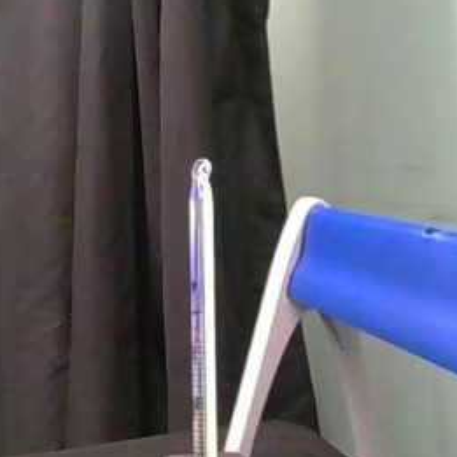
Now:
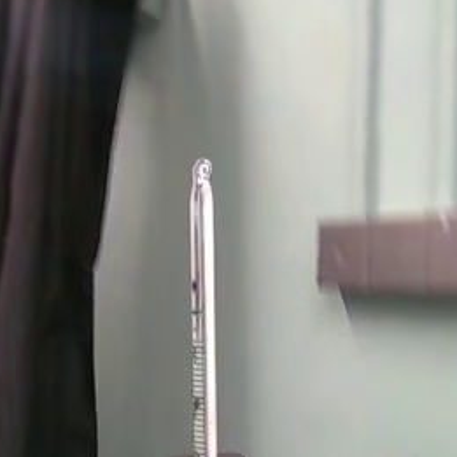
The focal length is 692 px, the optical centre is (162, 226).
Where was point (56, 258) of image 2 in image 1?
[221, 6]
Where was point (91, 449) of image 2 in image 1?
[282, 223]
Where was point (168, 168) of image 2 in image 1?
out of view
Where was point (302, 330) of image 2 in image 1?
out of view
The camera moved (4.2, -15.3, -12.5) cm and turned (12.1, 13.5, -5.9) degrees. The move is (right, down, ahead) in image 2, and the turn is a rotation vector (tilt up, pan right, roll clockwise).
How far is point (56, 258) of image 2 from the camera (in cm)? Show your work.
Same point in image 1: (221, 6)
Lens distortion: small
Without the rotation = (221, 6) rotated by (-12.1, -13.5, 5.9) degrees = (72, 157)
Disparity in y = 157 - 258 = -101 px
Pixels from centre = 157 - 226 = -69 px
Depth = (focal length · move down - pixels from centre · move ahead) / disparity = (692 · (-15.3) - (-69) · (-12.5)) / (-101) = (-10587.6 - 862.5) / (-101) = -11450.1 / (-101) = 113.4 cm
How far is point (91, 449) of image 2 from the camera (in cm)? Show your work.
Same point in image 1: (282, 223)
Lens distortion: small
Without the rotation = (282, 223) rotated by (-12.1, -13.5, 5.9) degrees = (110, 375)
Disparity in y = 375 - 449 = -74 px
Pixels from centre = 375 - 226 = 149 px
Depth = (focal length · move down - pixels from centre · move ahead) / disparity = (692 · (-15.3) - 149 · (-12.5)) / (-74) = (-10587.6 - (-1862.5)) / (-74) = -8725.1 / (-74) = 117.9 cm
